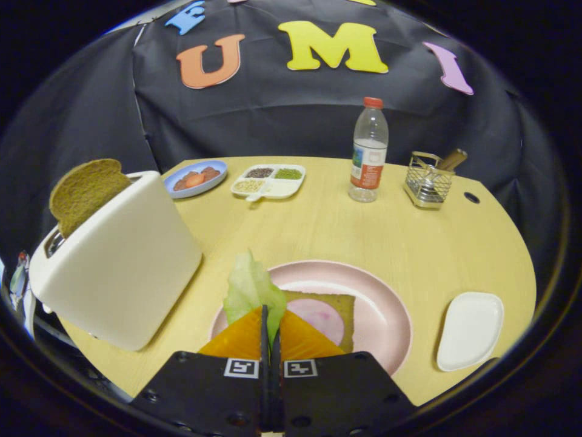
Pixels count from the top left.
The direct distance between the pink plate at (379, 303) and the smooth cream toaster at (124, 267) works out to 10.9 inches.
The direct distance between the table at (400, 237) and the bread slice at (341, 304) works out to 7.2 inches.
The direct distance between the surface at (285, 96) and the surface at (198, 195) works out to 19.9 inches.
